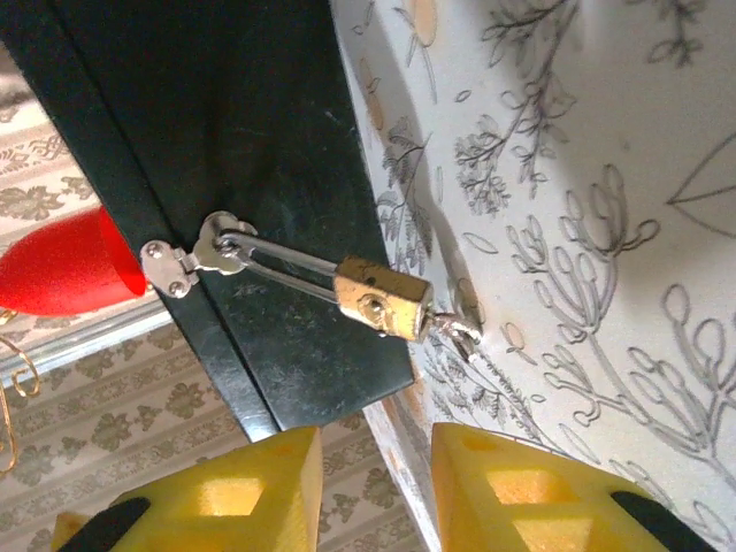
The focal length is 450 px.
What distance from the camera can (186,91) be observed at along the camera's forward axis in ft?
0.424

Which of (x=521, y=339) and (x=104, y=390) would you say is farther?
(x=104, y=390)

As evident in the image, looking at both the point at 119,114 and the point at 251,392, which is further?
the point at 251,392

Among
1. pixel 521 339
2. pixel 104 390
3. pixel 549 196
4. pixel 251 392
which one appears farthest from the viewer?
pixel 104 390

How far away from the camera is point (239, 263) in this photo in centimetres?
15.4

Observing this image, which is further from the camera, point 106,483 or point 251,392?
point 106,483

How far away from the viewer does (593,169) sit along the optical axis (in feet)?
0.200

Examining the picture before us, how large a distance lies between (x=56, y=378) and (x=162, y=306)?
0.775ft

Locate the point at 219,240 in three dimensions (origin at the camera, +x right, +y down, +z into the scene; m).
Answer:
(-0.050, -0.011, 0.147)

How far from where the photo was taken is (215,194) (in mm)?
147

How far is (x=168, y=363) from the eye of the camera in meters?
0.855

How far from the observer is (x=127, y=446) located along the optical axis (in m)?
0.796

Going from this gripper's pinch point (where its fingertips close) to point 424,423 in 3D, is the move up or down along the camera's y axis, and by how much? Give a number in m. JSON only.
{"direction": "down", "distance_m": 0.048}

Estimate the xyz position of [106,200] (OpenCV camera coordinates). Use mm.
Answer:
(-80, -23, 135)

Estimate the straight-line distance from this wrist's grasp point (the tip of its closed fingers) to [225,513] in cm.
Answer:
3.2

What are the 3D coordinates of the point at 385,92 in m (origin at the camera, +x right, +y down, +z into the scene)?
(0.004, -0.049, 0.121)

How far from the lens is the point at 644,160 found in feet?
0.173

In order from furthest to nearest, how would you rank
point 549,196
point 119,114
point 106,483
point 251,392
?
point 106,483 → point 251,392 → point 119,114 → point 549,196

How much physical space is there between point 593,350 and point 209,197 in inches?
4.79

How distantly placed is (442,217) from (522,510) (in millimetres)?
74

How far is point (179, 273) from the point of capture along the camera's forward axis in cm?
15.1

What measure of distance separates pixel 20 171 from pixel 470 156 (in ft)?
1.968

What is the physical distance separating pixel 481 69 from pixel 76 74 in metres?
0.106

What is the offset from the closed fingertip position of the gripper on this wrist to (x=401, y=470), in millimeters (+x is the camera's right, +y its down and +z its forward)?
(34, 189, 421)

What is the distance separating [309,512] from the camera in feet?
0.257

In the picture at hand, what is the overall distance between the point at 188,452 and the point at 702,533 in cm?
86.4

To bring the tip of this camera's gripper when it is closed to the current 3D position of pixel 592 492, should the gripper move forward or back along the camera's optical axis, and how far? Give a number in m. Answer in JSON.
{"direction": "back", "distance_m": 0.030}
